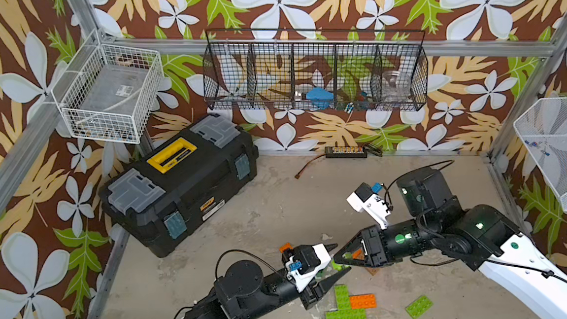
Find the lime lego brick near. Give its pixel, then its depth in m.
(418, 307), 0.901 m
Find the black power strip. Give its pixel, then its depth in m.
(329, 153), 1.225 m
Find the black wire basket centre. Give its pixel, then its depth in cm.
(278, 68), 100.2 cm
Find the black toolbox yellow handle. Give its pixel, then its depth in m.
(154, 202), 0.878 m
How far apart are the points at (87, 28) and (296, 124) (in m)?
0.614
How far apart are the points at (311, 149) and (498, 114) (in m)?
0.617
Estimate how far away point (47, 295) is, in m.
0.767
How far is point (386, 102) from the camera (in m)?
0.982
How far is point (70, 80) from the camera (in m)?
0.810
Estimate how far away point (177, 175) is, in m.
0.942
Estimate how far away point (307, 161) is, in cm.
121.6
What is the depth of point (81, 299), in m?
0.895
